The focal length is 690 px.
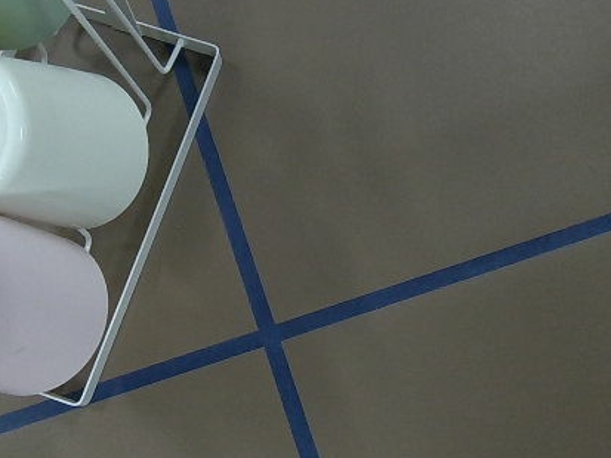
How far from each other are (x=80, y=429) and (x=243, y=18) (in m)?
0.266

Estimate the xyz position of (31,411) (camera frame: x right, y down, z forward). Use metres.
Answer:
(-0.156, 0.104, 0.378)

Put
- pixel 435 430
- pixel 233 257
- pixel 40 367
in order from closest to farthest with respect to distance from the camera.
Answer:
pixel 40 367, pixel 435 430, pixel 233 257

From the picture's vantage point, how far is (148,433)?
374mm

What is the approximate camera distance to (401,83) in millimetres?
424

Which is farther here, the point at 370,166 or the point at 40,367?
the point at 370,166

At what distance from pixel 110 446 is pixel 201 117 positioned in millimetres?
201

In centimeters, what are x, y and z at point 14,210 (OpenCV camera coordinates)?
(-11.5, -0.7, 26.7)

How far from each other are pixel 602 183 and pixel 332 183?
154 millimetres

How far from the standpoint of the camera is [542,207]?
40.4 centimetres

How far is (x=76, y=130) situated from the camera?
0.275 metres

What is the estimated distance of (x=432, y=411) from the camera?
0.377 m

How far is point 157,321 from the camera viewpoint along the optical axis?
0.390m

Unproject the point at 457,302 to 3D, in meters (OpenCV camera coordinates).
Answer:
(0.085, 0.041, 0.391)

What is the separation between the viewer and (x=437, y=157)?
41.2cm

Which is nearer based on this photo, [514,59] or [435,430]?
[435,430]

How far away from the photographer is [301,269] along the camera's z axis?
39.7 centimetres

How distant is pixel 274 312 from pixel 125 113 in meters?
0.144

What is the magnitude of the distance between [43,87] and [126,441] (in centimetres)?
20.5

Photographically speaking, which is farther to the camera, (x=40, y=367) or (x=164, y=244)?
(x=164, y=244)

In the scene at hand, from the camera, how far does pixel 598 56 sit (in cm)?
42.6

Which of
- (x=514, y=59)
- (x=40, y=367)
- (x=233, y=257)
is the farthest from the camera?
(x=514, y=59)

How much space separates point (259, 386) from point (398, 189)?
13.9 cm
